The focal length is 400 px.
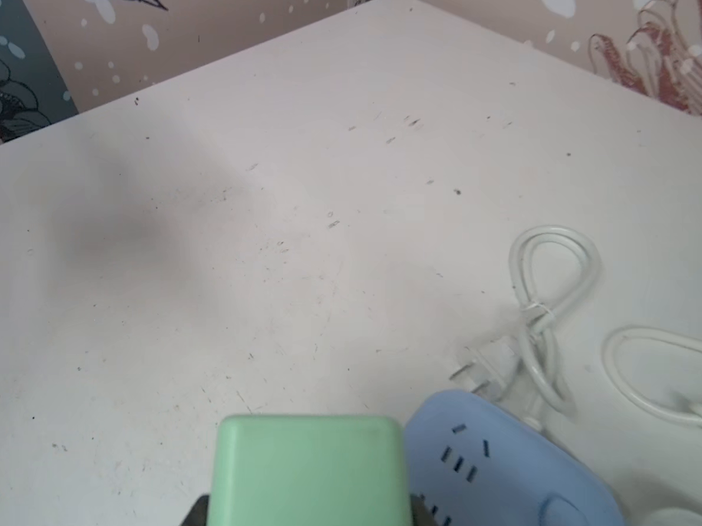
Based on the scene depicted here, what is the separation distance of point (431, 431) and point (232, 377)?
0.12 metres

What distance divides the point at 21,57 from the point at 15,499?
1.373 ft

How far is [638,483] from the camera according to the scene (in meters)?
0.21

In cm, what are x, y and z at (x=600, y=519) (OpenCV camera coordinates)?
(10.5, 10.3, 17.5)

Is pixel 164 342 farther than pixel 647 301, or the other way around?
pixel 647 301

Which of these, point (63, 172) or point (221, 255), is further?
point (63, 172)

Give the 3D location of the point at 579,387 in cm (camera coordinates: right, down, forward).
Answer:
(13.3, 7.0, 24.5)

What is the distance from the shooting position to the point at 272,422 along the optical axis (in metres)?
0.08

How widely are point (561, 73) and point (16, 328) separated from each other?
0.56 meters

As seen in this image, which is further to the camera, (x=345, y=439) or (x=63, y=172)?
(x=63, y=172)

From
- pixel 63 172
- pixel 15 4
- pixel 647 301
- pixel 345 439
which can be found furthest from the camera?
pixel 15 4

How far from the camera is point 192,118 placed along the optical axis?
398 millimetres

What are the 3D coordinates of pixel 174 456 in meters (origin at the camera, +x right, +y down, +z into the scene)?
(-0.097, 0.099, 0.202)

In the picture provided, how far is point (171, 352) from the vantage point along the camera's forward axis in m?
0.24

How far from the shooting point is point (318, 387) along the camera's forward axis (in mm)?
232

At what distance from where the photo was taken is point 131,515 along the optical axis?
0.18m

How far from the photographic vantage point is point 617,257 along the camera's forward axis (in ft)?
1.02

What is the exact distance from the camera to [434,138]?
392 millimetres

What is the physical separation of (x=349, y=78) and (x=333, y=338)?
0.31 metres

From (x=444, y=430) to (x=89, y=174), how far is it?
13.80 inches

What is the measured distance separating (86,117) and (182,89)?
0.336 feet

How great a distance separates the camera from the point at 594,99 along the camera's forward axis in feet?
1.46

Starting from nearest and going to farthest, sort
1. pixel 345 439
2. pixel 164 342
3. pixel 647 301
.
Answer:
pixel 345 439
pixel 164 342
pixel 647 301
